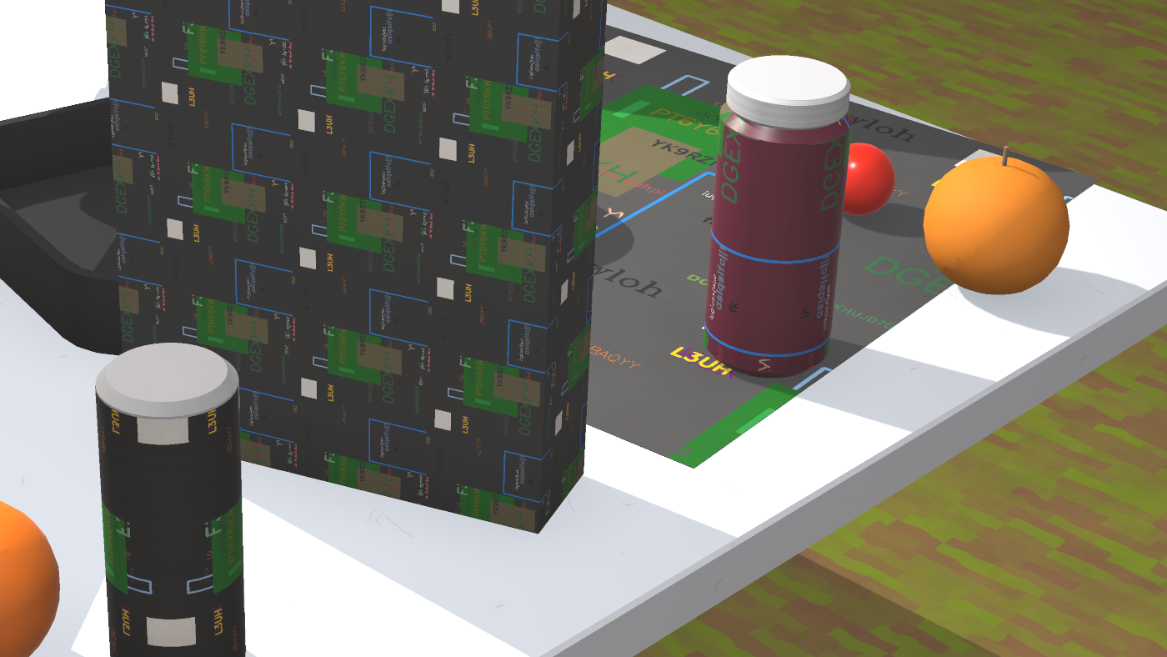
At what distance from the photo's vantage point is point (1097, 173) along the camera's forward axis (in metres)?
2.96

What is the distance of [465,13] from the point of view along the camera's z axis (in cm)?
101.4

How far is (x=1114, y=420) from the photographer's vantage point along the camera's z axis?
2.46 meters

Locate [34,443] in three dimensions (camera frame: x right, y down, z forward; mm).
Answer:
(-249, 52, 1163)

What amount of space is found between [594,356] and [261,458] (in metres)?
0.19

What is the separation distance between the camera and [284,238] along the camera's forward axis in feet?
3.59

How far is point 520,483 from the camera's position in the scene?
3.627ft

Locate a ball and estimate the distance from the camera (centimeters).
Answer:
(868, 180), 138.3 centimeters

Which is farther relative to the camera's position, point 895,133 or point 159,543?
point 895,133

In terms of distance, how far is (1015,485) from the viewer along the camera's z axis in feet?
7.70

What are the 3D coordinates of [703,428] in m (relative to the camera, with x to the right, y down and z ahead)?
(0.056, 0.047, 1.200)

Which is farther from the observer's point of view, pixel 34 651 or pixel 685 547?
pixel 685 547

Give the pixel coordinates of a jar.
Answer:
(777, 215)

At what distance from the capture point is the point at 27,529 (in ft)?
3.26

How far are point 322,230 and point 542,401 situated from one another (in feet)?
0.39

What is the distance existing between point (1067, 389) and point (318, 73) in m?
1.58

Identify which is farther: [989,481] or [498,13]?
[989,481]

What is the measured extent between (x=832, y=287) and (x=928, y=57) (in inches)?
81.21

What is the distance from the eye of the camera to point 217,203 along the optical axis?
1.10 m
